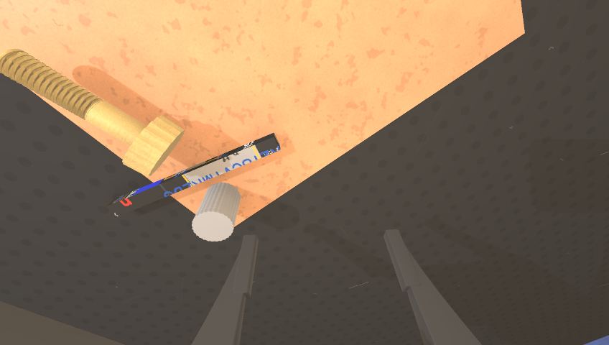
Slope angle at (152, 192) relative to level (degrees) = 0 degrees
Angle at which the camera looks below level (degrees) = 60 degrees
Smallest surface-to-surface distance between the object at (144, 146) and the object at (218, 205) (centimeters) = 3 cm
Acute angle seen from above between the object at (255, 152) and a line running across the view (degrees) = 21 degrees
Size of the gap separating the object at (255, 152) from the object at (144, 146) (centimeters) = 1 cm
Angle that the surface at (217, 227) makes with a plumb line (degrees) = 90 degrees
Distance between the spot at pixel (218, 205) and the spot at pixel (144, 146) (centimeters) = 4 cm
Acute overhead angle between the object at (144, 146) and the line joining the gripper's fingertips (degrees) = 43 degrees
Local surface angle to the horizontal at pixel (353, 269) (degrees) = 0 degrees
